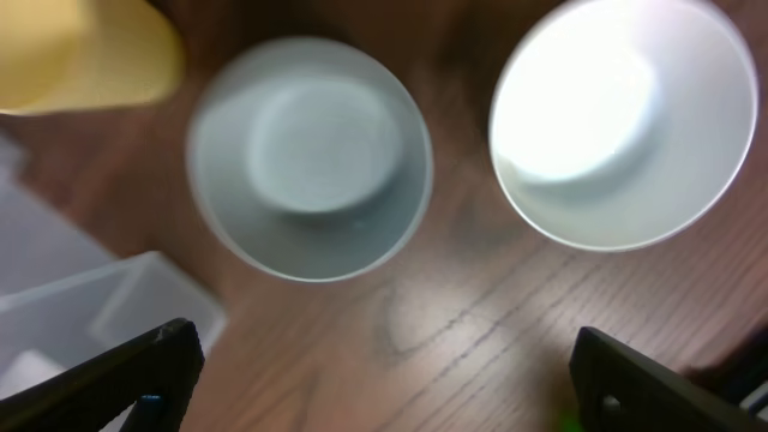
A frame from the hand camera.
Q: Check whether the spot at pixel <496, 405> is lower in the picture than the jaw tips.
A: Yes.
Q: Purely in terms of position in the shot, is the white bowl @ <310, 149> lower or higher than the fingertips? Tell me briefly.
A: In the shot, the white bowl @ <310, 149> appears higher than the fingertips.
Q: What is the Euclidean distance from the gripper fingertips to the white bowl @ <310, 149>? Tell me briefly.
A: Around 16.4 cm, I'd say.
